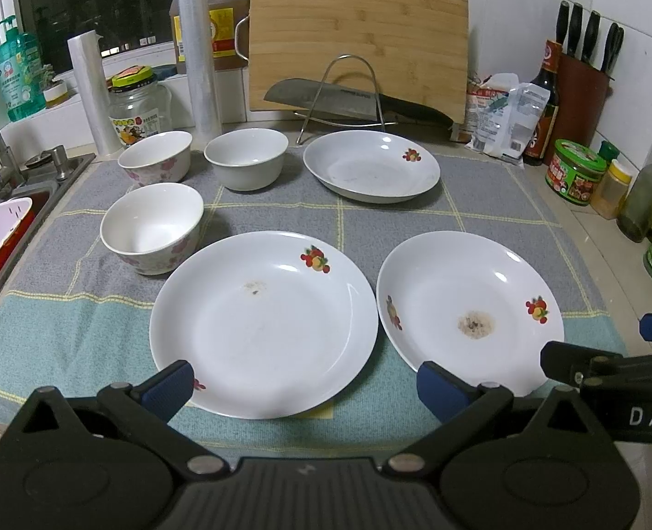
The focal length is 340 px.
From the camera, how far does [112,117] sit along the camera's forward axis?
1.505ft

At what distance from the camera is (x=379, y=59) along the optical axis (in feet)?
1.531

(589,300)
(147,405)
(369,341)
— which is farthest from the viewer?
(589,300)

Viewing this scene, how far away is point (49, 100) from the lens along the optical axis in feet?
1.700

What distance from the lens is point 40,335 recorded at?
0.845ft

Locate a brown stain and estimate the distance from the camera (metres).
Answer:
(476, 325), 0.287 metres

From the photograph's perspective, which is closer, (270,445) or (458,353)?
(270,445)

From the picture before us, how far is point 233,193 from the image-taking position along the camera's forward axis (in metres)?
0.428

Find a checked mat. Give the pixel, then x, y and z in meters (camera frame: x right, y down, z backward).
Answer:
(470, 194), at (0.205, -0.101, -0.448)

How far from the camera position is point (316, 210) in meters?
0.403

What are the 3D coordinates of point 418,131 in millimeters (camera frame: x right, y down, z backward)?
(175, -249, -590)

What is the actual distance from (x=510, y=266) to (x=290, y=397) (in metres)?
0.248

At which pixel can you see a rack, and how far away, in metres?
(347, 98), 0.487 metres

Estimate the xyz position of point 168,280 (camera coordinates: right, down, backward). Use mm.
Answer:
(-137, 13, -277)

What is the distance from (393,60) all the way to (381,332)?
1.403 feet

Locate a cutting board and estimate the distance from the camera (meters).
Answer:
(356,42), 0.454 meters

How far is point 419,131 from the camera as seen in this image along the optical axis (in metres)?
0.590

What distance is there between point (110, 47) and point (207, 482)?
0.872 metres

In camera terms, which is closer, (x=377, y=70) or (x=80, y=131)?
(x=377, y=70)

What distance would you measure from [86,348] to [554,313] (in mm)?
439

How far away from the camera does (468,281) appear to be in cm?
32.2

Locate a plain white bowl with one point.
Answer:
(246, 157)
